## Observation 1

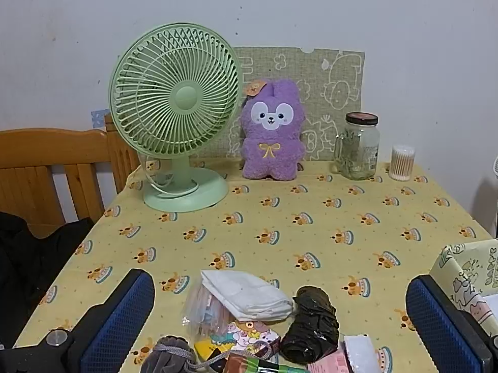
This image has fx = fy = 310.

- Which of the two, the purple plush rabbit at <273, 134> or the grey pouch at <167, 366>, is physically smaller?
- the grey pouch
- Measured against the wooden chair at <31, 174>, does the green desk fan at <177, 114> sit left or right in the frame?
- right
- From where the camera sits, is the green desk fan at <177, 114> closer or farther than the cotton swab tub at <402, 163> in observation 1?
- closer
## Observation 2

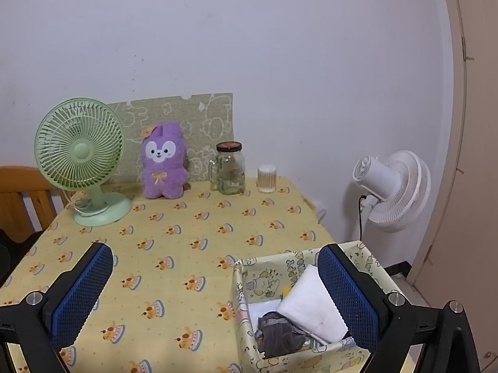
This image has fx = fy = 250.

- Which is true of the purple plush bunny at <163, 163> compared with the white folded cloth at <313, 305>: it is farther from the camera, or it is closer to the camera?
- farther
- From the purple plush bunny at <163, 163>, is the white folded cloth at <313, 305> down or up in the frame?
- down
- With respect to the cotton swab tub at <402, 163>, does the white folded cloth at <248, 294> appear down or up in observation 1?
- down
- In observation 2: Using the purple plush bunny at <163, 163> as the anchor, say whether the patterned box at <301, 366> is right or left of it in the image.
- right
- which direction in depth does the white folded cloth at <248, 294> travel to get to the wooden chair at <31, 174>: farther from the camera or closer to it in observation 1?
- farther
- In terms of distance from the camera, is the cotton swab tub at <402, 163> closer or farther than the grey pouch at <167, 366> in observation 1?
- farther
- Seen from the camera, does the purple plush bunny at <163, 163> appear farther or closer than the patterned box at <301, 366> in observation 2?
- farther
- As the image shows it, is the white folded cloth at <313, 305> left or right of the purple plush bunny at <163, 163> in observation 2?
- right
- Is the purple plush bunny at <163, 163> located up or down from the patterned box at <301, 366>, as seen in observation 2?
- up
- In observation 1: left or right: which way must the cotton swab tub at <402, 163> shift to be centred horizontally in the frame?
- left
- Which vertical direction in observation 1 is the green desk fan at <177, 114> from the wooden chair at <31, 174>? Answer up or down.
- up
